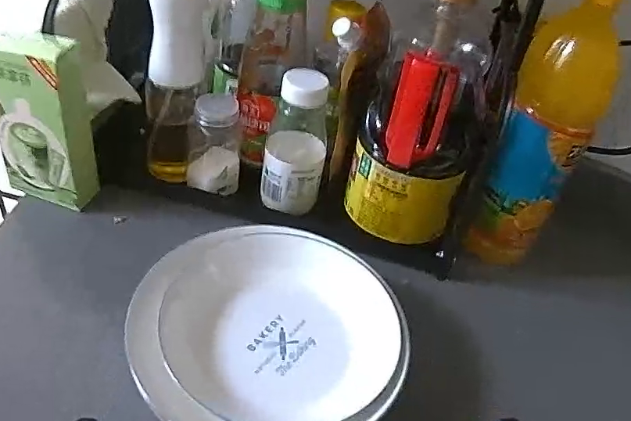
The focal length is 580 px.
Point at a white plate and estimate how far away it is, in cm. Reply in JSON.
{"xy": [277, 329], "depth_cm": 44.6}
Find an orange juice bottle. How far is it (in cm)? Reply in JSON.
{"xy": [568, 75], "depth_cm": 39.8}
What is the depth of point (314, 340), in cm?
44.5
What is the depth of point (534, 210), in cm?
49.5
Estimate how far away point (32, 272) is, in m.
0.477
